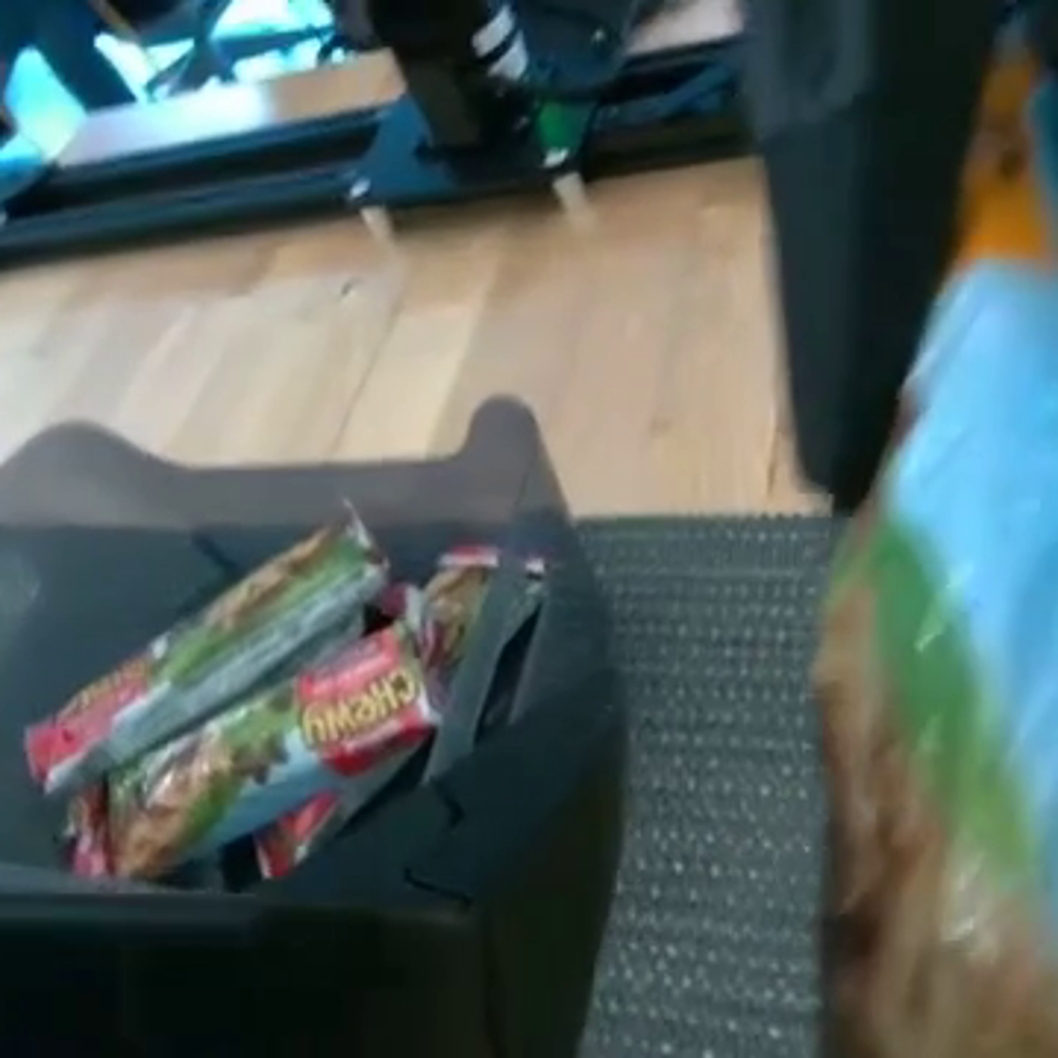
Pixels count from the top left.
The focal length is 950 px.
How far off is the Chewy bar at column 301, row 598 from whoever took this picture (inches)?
Approximately 11.3 inches.
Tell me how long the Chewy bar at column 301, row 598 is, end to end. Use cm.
Approximately 11.5 centimetres.
